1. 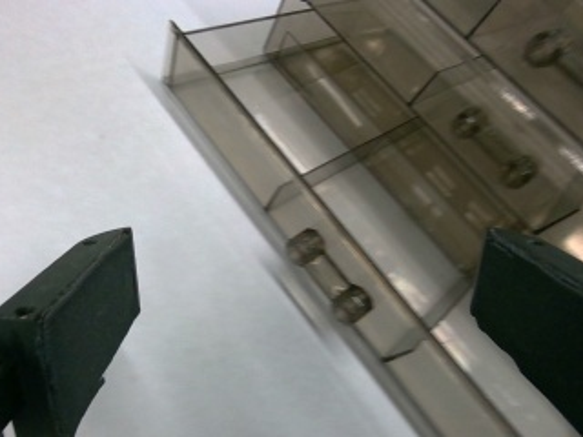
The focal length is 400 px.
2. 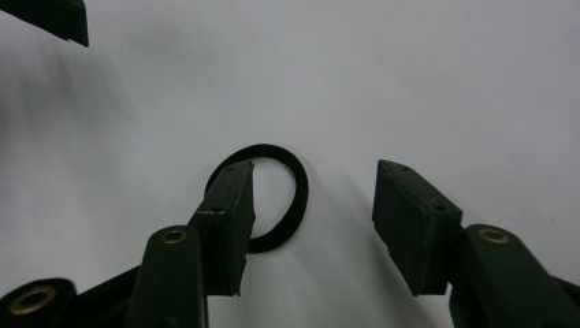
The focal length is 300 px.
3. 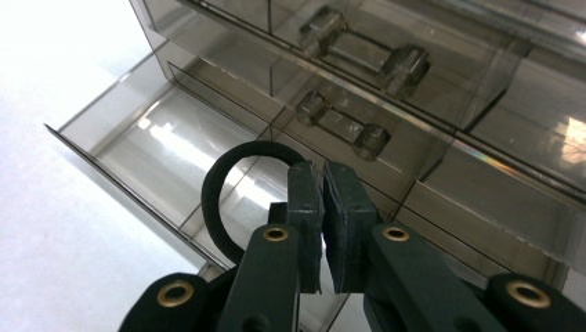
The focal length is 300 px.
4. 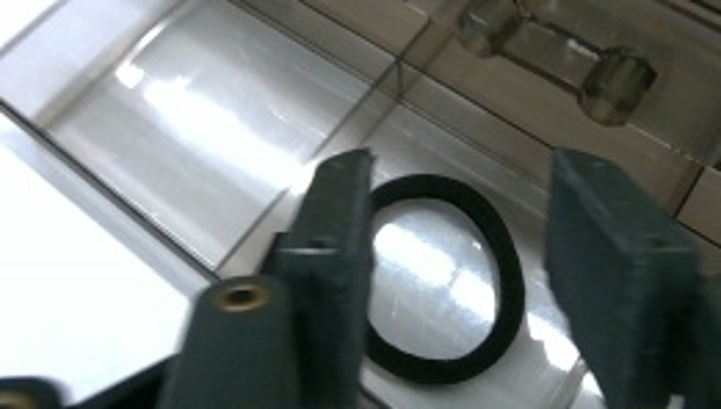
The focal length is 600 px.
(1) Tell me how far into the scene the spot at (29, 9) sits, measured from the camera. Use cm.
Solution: 19
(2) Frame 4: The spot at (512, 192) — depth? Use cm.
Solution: 15
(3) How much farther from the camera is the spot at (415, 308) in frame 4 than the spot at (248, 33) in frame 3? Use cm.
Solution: 3
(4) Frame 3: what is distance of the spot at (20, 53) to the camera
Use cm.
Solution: 20
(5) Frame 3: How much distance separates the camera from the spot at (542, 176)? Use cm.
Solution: 8
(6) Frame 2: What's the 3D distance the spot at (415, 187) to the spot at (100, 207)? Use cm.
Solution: 13
